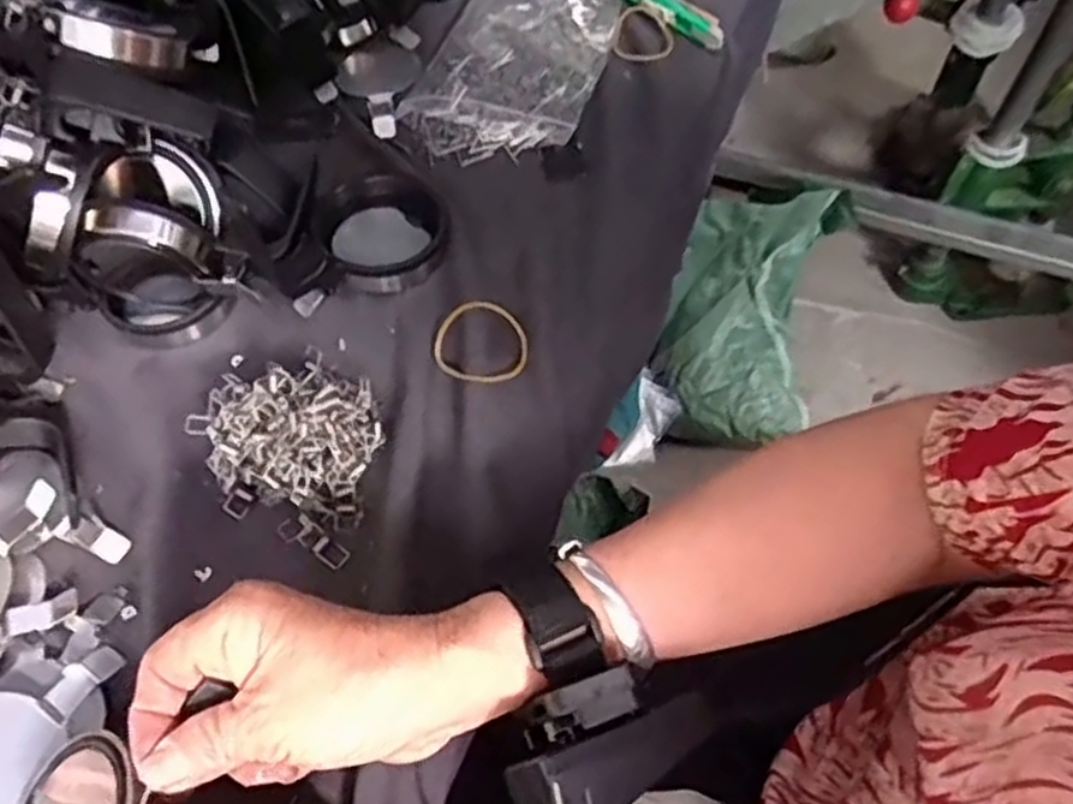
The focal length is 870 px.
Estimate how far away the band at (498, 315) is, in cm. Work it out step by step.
Opposite edges: (430, 347), (530, 347)
Actual size ≈ 5.0 cm
Apparent size = 530 − 430 = 100 px
Distance from the camera = focal length × actual size / apparent size = 870 × 5.0 / 100 = 43.5 cm
